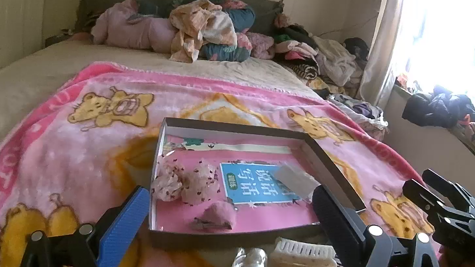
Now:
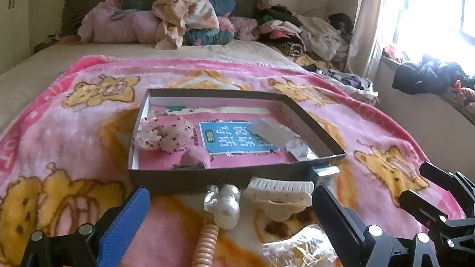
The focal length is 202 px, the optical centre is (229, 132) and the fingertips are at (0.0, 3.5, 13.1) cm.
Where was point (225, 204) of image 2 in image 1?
out of view
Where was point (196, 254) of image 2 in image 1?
out of view
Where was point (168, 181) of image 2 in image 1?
[190, 239]
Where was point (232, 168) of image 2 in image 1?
[260, 231]
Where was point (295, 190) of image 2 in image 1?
[321, 256]
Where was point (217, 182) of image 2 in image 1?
[244, 244]
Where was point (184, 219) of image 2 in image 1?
out of view
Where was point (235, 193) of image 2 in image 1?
[262, 257]
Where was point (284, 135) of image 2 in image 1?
[307, 184]
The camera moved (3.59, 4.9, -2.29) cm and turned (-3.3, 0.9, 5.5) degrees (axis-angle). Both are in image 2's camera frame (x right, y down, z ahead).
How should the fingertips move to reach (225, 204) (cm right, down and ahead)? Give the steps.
Match in image 1: out of view, so can't triangulate
Depth ≈ 18.1 cm
Right of the camera ≈ -0.4 cm
Down from the camera ≈ 6.7 cm
Offset = (right, down, depth) − fingertips = (-0.4, 6.7, 18.1) − (0.0, 3.5, 13.1) = (-0.4, 3.2, 5.0) cm
Is that point where the fingertips would close? no
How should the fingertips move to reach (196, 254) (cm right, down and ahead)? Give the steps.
Match in image 1: out of view, so can't triangulate
Depth ≈ 15.1 cm
Right of the camera ≈ -2.9 cm
Down from the camera ≈ 10.7 cm
Offset = (right, down, depth) − fingertips = (-2.9, 10.7, 15.1) − (0.0, 3.5, 13.1) = (-2.9, 7.2, 2.0) cm
Is that point where the fingertips would close? no
